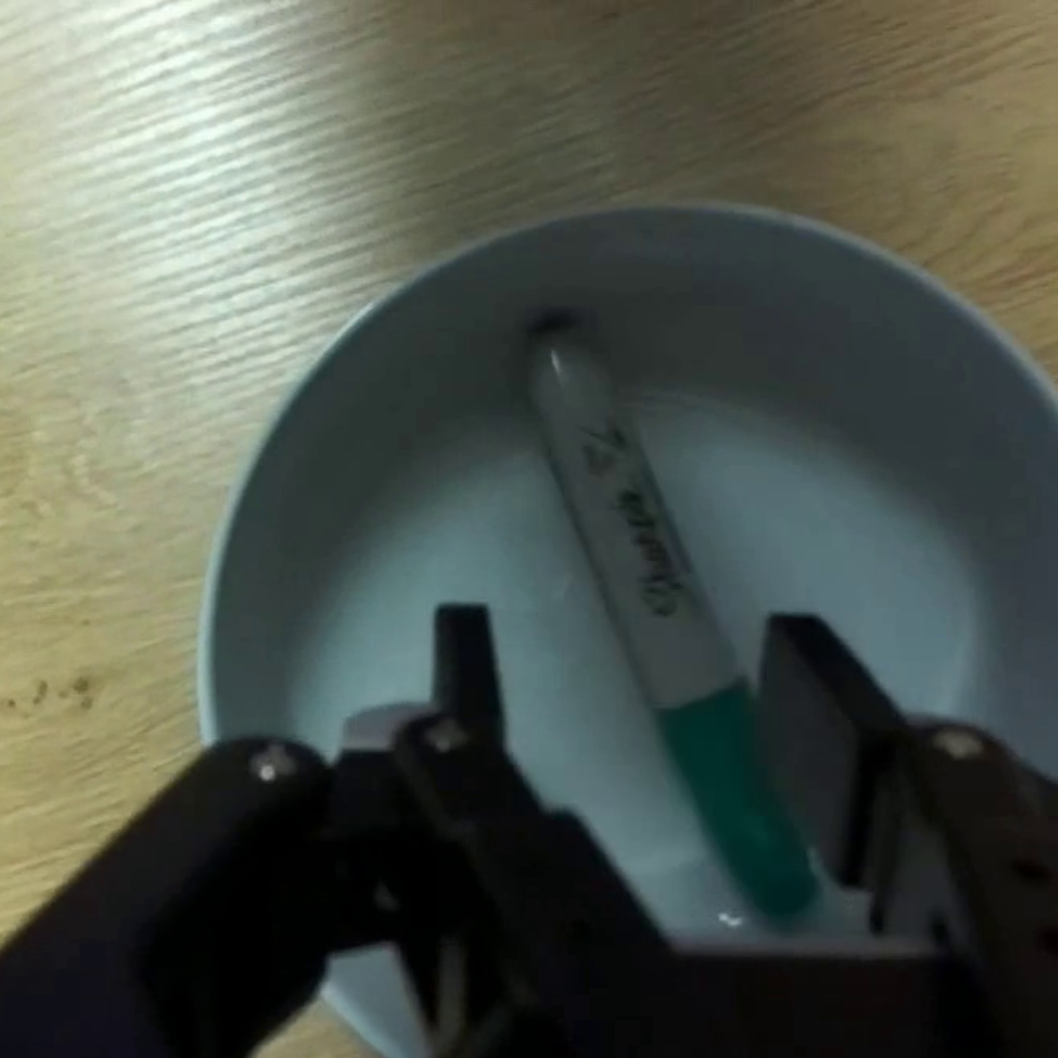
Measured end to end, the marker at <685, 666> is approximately 14.9 cm.
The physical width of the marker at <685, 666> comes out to 2.1 cm.
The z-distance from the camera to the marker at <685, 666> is 26.8 cm.
